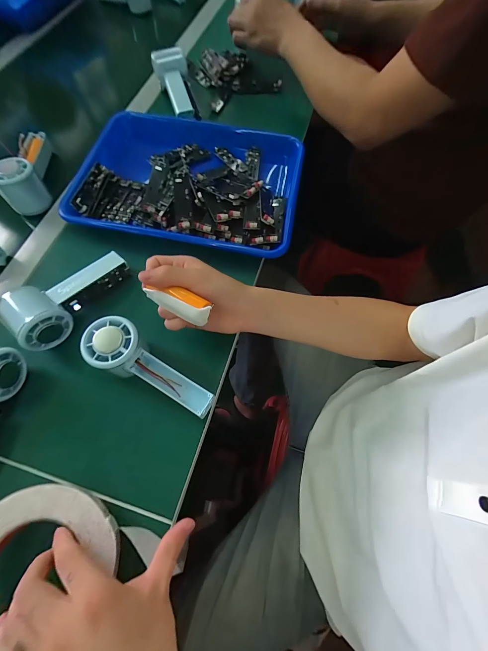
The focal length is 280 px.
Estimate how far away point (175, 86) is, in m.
0.51
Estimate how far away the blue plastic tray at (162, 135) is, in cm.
46.2
